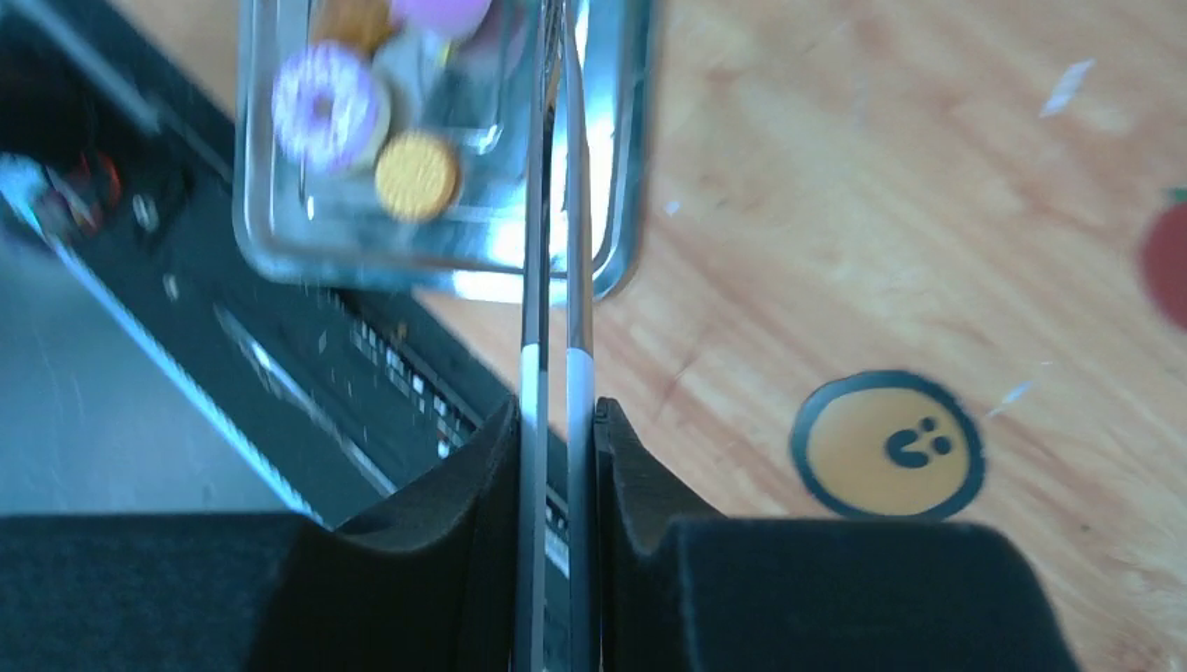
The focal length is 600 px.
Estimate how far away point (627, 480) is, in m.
0.091
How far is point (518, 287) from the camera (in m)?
0.345
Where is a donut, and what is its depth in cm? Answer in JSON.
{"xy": [332, 98], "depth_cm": 33.7}
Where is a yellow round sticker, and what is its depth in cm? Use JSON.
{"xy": [888, 458], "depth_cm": 30.4}
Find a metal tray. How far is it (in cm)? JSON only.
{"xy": [319, 237], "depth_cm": 37.9}
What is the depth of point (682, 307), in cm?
32.6
